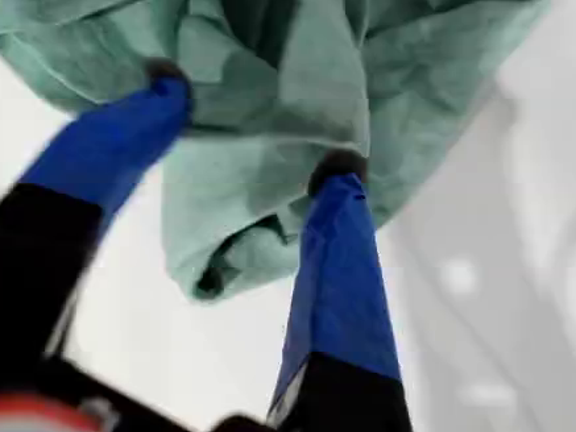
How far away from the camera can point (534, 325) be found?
275mm

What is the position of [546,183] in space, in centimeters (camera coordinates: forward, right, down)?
(25.9, 10.5, -1.3)

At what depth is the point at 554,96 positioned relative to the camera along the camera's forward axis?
9.81 inches

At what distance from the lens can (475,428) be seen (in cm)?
29.9

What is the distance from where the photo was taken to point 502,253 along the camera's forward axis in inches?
10.79

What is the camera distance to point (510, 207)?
268mm

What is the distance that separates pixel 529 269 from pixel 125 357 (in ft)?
0.80

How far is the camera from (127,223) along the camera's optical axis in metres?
0.37

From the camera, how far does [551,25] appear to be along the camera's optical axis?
0.24m

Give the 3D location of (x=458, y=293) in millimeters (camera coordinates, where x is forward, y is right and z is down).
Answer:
(288, 77, 35)

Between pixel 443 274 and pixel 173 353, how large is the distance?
17.1 cm

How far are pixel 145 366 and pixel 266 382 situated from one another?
8.3cm

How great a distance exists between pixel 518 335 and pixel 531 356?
0.42 inches

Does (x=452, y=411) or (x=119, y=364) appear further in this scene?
(x=119, y=364)

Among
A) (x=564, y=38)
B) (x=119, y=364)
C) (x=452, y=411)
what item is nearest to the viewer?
(x=564, y=38)

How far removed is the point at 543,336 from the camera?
0.27m

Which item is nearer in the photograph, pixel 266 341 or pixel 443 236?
pixel 443 236

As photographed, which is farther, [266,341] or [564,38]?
[266,341]

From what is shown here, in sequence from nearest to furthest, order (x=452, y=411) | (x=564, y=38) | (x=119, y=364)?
(x=564, y=38) → (x=452, y=411) → (x=119, y=364)

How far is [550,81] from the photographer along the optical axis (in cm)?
24.8

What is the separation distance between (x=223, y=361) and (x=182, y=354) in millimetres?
28

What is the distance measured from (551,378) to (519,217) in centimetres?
7.3

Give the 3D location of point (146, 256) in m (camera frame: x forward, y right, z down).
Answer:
(0.370, -0.080, 0.023)
